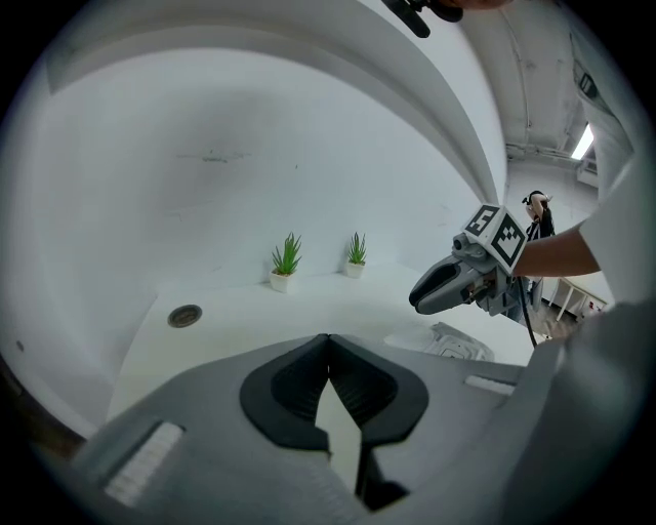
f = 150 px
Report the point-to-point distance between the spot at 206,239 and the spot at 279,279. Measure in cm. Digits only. 18.3
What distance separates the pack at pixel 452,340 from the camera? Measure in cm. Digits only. 18.2
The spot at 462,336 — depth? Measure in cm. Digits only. 18.7
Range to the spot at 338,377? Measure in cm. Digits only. 9.0
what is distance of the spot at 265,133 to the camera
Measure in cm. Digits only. 26.5
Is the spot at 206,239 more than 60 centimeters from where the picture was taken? no
